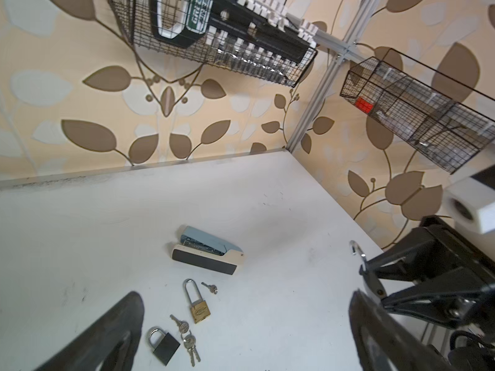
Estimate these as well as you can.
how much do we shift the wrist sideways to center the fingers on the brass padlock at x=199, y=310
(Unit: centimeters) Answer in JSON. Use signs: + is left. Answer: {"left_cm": 8.5}
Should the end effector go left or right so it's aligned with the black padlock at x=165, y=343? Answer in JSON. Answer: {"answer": "left"}
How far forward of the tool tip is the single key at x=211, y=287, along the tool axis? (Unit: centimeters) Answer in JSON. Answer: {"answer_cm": 23.2}
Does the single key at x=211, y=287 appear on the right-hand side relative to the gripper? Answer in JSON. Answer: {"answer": false}
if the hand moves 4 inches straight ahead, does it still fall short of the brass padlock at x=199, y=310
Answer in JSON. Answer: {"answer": true}
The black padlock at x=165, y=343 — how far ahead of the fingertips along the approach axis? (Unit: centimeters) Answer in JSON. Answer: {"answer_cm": 13.1}
